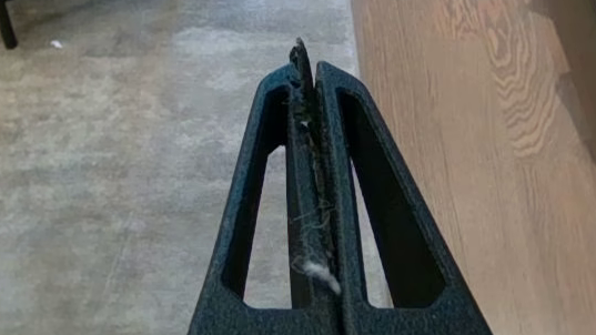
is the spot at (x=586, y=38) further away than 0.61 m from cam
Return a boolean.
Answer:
true
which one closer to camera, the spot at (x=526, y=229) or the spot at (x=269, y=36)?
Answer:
the spot at (x=526, y=229)
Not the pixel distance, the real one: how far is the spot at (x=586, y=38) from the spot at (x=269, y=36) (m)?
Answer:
0.66 m
